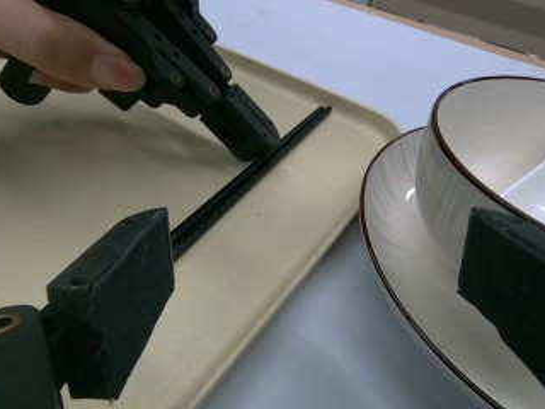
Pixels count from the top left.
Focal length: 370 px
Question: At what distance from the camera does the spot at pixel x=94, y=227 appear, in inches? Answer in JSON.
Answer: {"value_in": 6.8}

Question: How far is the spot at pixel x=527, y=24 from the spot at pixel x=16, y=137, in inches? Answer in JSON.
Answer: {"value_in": 56.3}

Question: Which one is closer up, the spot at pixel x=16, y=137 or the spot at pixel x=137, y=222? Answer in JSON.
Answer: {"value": "spot at pixel x=137, y=222"}

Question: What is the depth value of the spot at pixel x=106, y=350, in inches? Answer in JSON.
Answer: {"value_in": 2.6}

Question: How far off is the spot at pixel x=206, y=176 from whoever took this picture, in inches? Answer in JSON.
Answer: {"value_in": 8.0}

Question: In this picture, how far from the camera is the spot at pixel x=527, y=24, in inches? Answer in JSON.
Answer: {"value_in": 44.8}

